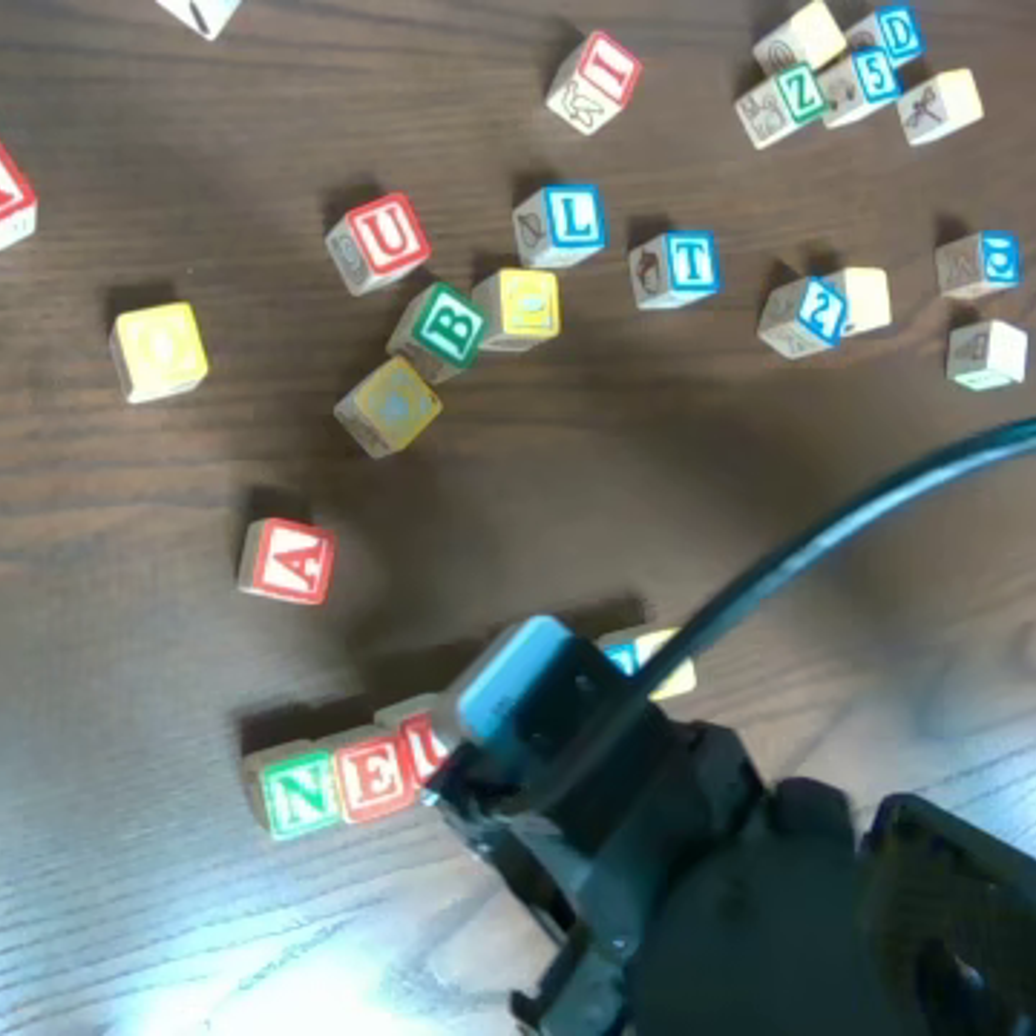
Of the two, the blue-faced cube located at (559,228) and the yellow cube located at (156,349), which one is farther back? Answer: The blue-faced cube, I'd say.
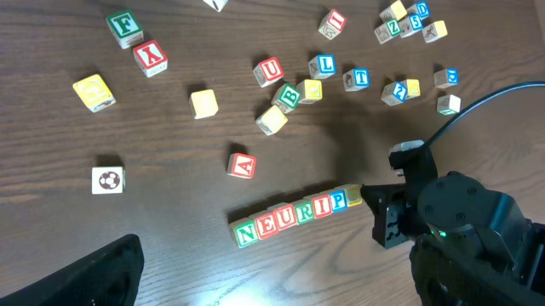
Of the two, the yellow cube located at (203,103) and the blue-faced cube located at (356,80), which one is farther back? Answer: The blue-faced cube, I'd say.
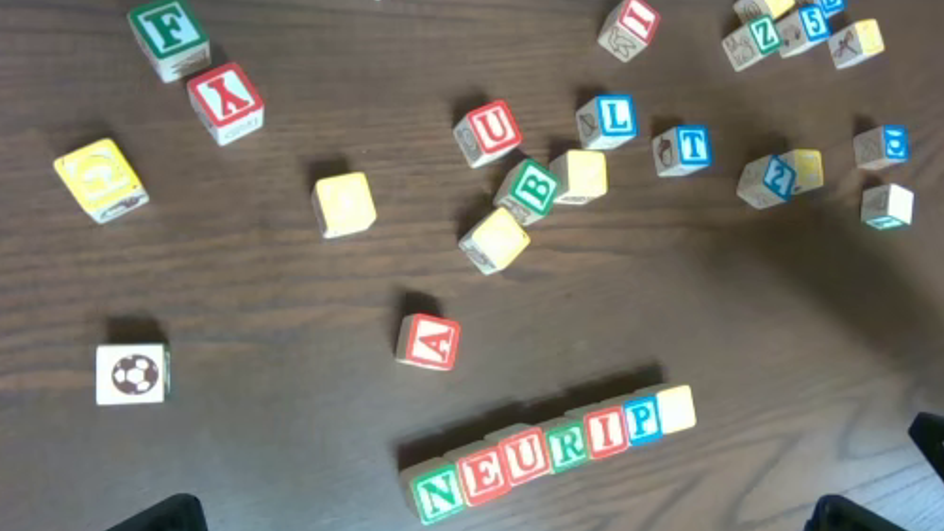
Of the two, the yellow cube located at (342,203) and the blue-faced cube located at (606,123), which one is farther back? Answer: The blue-faced cube, I'd say.
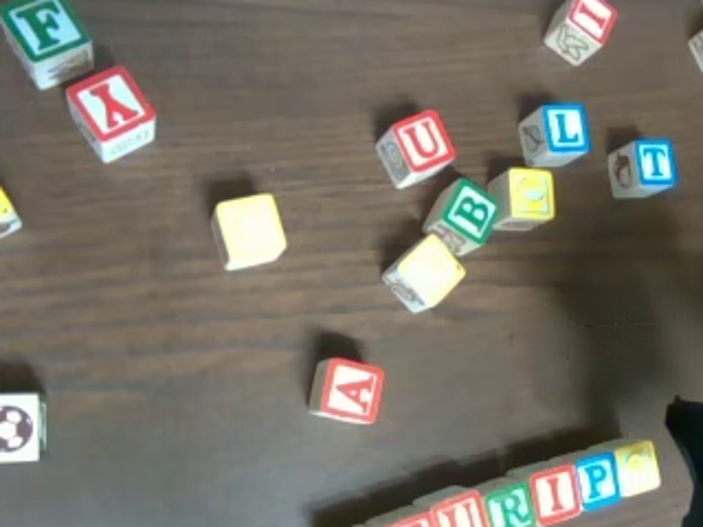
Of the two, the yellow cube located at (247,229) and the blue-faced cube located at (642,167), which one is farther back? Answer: The blue-faced cube, I'd say.
